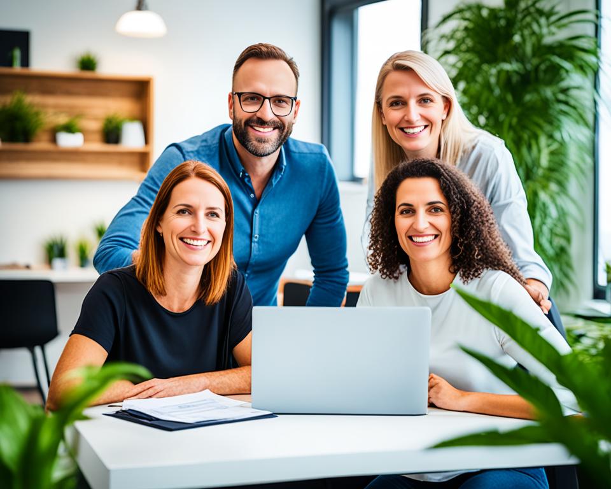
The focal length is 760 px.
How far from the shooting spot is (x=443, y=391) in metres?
1.67

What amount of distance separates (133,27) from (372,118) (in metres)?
2.67

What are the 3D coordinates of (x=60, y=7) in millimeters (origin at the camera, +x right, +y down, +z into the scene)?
(-1666, -1614, 5168)

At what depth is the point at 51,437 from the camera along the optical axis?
2.31 feet

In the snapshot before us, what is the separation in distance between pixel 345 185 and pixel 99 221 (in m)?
1.73

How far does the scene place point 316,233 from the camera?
9.00 feet

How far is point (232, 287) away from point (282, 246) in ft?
1.84

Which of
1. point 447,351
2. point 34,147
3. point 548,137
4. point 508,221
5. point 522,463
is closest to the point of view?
point 522,463

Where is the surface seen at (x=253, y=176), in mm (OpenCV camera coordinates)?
(-171, -224, 2506)

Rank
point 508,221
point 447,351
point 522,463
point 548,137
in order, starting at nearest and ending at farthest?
point 522,463
point 447,351
point 508,221
point 548,137

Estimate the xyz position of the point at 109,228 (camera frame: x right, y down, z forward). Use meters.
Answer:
(-0.60, -0.05, 2.31)

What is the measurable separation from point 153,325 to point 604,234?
8.85ft

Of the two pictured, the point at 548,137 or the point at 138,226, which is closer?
the point at 138,226

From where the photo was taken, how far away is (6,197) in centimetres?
517

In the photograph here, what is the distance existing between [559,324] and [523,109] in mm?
1873

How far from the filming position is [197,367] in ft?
6.33

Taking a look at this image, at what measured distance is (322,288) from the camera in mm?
2832

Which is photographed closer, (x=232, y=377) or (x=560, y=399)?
(x=560, y=399)

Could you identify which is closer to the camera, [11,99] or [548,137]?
[548,137]

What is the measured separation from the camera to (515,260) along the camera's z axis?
2188 millimetres

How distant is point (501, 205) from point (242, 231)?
83 centimetres

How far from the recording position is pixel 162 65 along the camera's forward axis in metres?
5.38

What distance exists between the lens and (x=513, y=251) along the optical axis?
2.20 metres
